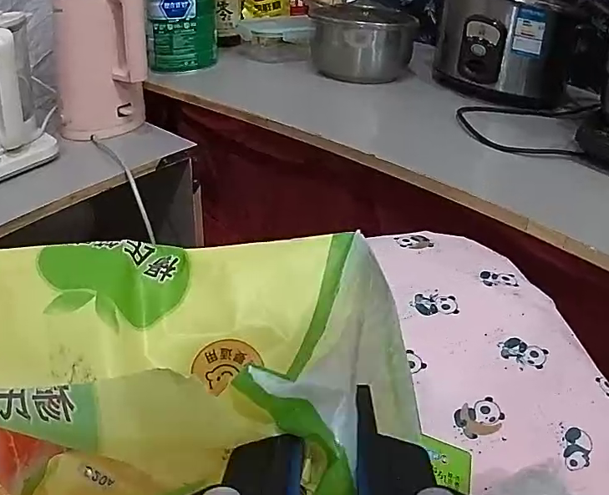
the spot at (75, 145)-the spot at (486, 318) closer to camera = the spot at (486, 318)
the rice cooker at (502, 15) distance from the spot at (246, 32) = 45.5 cm
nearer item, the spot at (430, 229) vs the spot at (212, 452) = the spot at (212, 452)
